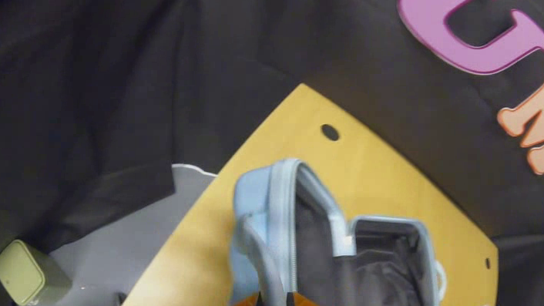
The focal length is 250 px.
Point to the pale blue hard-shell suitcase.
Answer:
(329,253)

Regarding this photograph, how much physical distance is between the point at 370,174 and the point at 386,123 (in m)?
0.18

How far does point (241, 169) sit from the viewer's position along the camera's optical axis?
1.412 feet

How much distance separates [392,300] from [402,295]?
3.1 centimetres

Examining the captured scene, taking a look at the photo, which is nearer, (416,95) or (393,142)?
(416,95)

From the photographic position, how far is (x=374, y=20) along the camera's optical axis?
44.0 centimetres

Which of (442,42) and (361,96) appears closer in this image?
(442,42)

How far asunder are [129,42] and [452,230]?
1.05 m

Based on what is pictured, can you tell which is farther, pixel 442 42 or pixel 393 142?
pixel 393 142

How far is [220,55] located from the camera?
2.134 ft

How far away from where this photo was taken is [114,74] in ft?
1.58

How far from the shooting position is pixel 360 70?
1.825 ft

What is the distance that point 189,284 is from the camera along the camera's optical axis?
0.888 ft

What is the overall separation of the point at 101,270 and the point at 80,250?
0.12 m

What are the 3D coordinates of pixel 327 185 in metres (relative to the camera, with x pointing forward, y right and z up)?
(0.487, 0.112, -0.073)

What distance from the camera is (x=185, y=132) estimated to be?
92.4cm

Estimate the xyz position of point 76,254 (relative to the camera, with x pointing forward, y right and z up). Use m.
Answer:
(0.624, -0.737, -0.373)

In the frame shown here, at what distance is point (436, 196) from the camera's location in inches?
24.92
